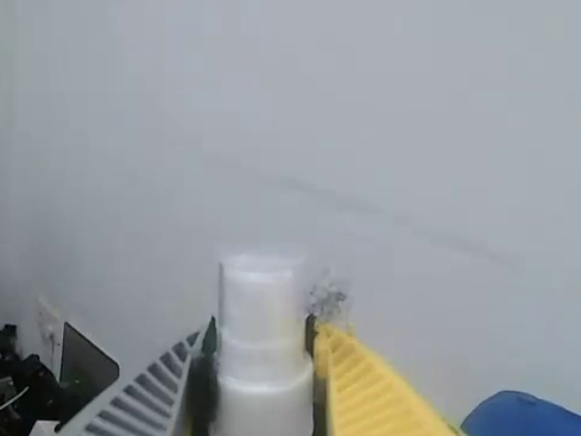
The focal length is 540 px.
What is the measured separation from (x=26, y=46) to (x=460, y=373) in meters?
1.065

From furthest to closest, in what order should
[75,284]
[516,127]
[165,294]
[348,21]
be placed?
1. [75,284]
2. [165,294]
3. [348,21]
4. [516,127]

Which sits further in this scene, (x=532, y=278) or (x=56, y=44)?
(x=56, y=44)

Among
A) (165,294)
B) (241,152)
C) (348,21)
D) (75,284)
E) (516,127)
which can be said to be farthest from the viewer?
(75,284)

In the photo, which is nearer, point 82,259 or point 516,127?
point 516,127

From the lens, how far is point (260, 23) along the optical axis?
724 millimetres

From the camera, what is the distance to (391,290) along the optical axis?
0.632 meters

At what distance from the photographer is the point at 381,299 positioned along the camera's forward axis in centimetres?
64.3

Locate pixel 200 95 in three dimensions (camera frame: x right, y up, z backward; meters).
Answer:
(-0.136, 0.183, -0.818)

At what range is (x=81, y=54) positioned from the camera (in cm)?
101.4

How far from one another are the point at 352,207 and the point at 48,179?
2.571 feet

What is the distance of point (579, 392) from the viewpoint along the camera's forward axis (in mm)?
505

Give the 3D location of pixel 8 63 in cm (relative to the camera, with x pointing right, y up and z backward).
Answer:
(-61.7, 33.8, -119.6)

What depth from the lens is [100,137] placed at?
101.0 cm

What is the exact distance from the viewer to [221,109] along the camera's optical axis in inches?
31.18

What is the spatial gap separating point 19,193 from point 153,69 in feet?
1.924

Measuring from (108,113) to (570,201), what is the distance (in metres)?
0.778

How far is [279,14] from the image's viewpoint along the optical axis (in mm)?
702

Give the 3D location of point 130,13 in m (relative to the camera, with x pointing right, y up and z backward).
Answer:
(-0.265, 0.337, -0.906)

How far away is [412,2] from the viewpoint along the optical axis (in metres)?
0.580

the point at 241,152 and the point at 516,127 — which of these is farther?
the point at 241,152

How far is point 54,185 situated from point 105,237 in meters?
0.206

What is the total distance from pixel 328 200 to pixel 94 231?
0.587 metres
